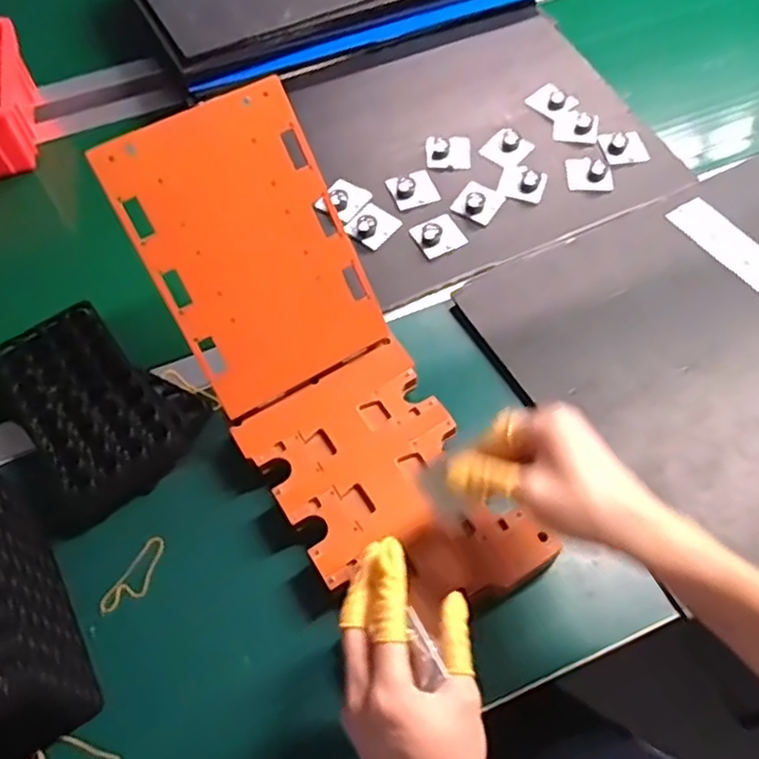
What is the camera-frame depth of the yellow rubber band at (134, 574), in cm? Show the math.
Edges: (163, 539), (102, 616)
True size across the line of sight: about 8.1 cm
Size in pixels = sqrt((163 - 102)^2 + (616 - 539)^2) = 98 px
Focal length: about 660 px
Depth = focal length * true size / size in pixels = 660 * 8.1 / 98 = 54.6 cm
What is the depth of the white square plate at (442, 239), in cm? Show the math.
Edges: (417, 245), (458, 227)
True size across the line of sight: about 4.8 cm
Size in pixels = sqrt((458 - 417)^2 + (245 - 227)^2) = 45 px
Depth = focal length * true size / size in pixels = 660 * 4.8 / 45 = 70.4 cm
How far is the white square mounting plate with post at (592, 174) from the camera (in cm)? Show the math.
Edges: (566, 174), (612, 174)
True size across the line of sight: about 5.3 cm
Size in pixels = 612 - 566 = 46 px
Depth = focal length * true size / size in pixels = 660 * 5.3 / 46 = 76.0 cm
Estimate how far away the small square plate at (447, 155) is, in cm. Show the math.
Edges: (425, 153), (470, 153)
True size across the line of sight: about 5.3 cm
Size in pixels = 470 - 425 = 45 px
Depth = focal length * true size / size in pixels = 660 * 5.3 / 45 = 77.7 cm
